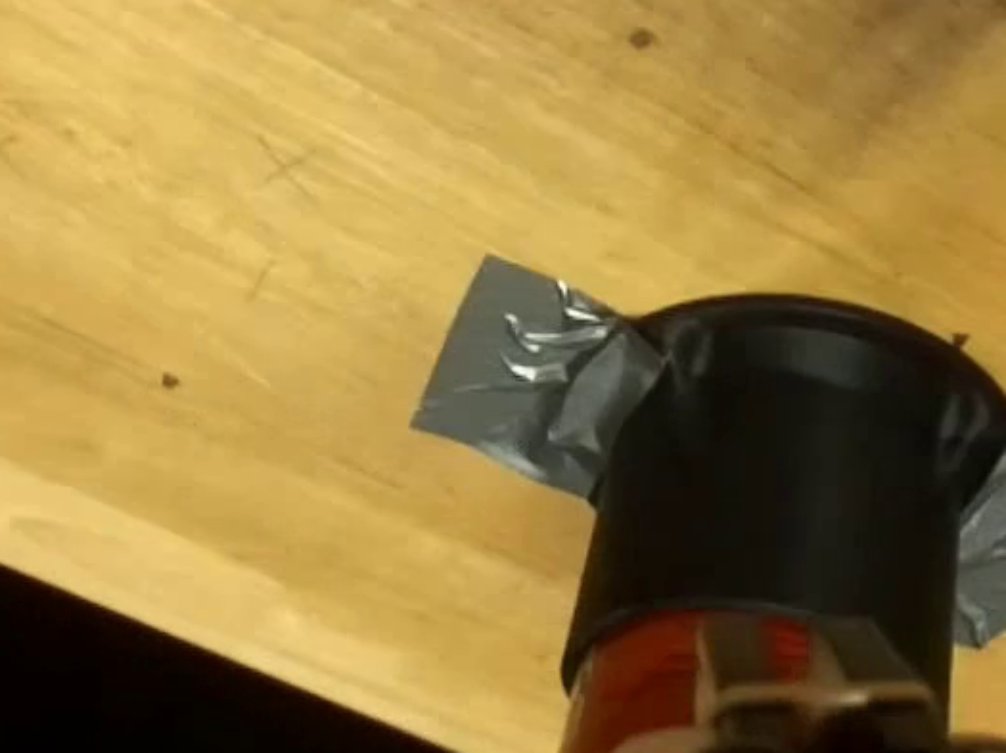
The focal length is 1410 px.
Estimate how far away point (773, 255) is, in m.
0.280
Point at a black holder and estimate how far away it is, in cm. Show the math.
Location: (780, 483)
Edge pixels: (596, 478), (960, 531)
Span in the image = √((960 − 596)² + (531 − 478)²) = 368 px
Physical span ≈ 7.7 cm
Distance from the camera = focal length × physical span / span in the image = 1410 × 7.7 / 368 = 29.5 cm
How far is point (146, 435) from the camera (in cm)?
37.8
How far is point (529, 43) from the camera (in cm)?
24.9
